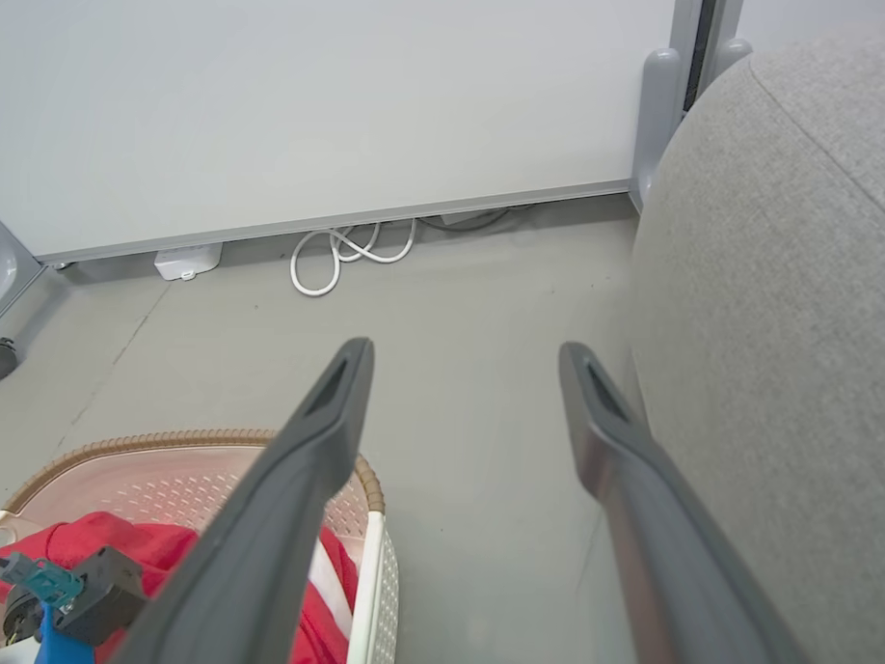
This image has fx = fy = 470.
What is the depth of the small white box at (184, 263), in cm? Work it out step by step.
Actual size ~ 9.6 cm
Edge pixels: (157, 267), (219, 259)
Size in the image = sqrt((219 - 157)**2 + (267 - 259)**2) = 63 px
Depth = focal length * actual size / size in the image = 470 * 9.6 / 63 = 71.6 cm
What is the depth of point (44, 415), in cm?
59.8
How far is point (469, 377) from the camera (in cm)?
55.2
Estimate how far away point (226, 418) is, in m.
0.556
